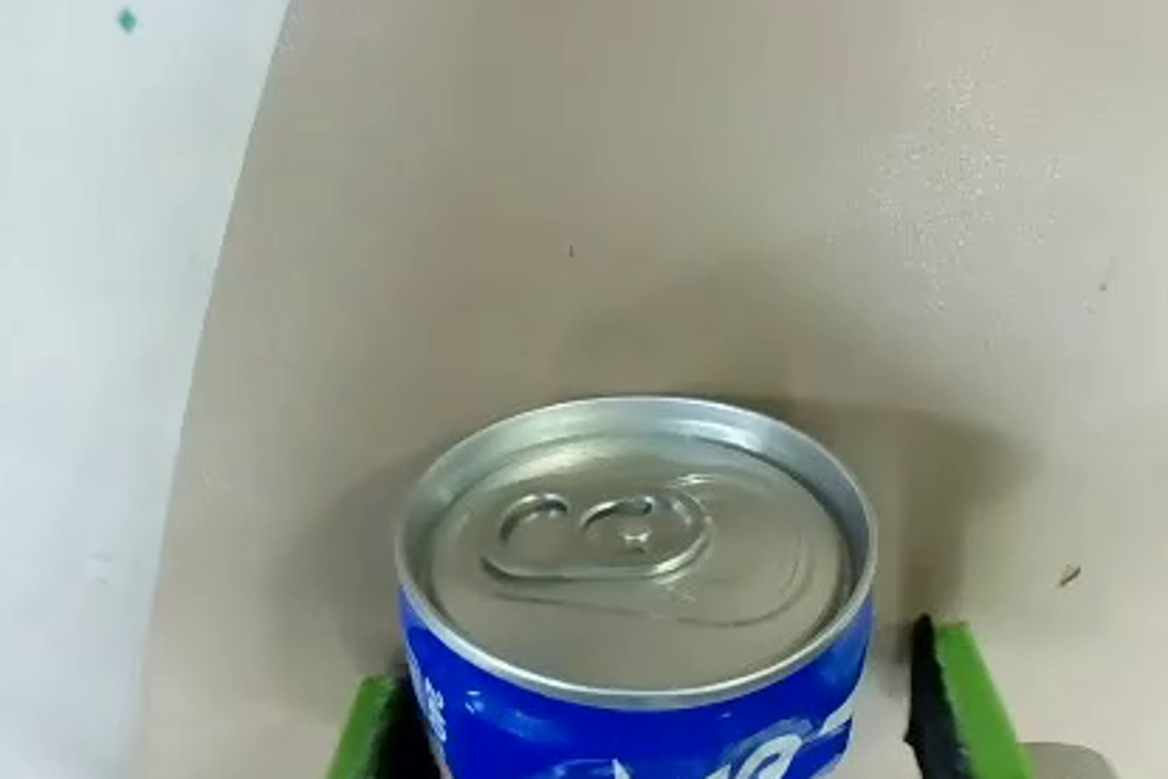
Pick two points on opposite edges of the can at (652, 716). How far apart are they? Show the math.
Real size ~ 4.6 cm
Opposite edges: (431, 732), (853, 703)
Size in pixels = sqrt((853 - 431)**2 + (732 - 703)**2) = 423 px
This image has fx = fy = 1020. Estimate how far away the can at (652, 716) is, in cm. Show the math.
Distance = focal length * real size / size in pixels = 1020 * 4.6 / 423 = 11.1 cm
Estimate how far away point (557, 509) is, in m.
0.113
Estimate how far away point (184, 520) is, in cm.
14.3
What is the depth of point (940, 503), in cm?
14.0
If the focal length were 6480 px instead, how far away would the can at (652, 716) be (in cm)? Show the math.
Distance = focal length * real size / size in pixels = 6480 * 4.6 / 423 = 70.5 cm
